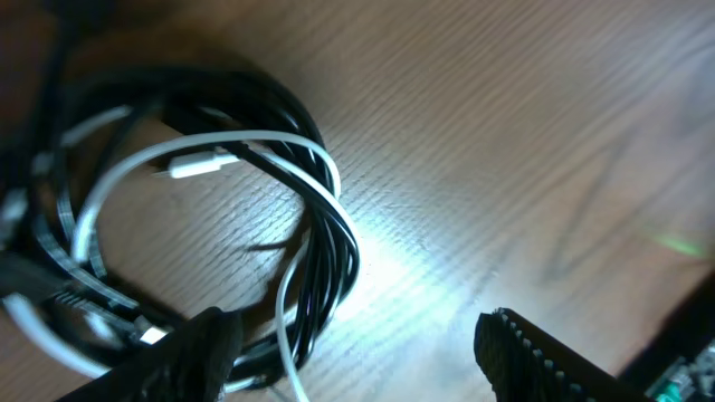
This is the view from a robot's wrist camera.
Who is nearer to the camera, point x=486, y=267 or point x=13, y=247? point x=13, y=247
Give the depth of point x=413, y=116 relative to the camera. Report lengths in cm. 17.1 cm
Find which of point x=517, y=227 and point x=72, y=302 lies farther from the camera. point x=517, y=227
